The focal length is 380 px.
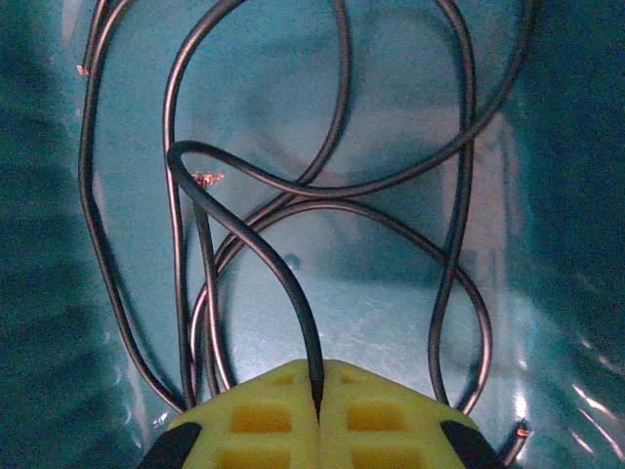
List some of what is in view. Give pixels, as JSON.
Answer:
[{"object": "black cable", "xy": [254, 244]}]

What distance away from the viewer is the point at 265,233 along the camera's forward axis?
0.12 meters

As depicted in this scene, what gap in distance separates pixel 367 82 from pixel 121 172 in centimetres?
8.4

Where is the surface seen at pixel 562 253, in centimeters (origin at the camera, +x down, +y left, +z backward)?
(0.4, -6.0, -9.2)

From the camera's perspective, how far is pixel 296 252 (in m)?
0.12

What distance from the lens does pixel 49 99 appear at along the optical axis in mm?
119

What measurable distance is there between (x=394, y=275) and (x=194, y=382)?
7.8 centimetres

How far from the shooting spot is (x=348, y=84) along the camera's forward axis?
0.10 m

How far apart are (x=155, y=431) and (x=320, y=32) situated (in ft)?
0.48

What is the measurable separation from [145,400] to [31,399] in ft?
0.12

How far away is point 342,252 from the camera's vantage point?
116 millimetres

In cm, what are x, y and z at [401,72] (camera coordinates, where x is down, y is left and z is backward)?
(-4.5, -2.4, -10.4)

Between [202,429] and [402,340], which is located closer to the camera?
[202,429]

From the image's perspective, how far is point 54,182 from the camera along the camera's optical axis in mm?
121

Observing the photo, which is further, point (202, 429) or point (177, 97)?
point (177, 97)

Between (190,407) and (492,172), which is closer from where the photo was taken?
(492,172)

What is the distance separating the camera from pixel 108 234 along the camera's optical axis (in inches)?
5.14

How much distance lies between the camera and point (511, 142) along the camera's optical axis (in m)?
0.10
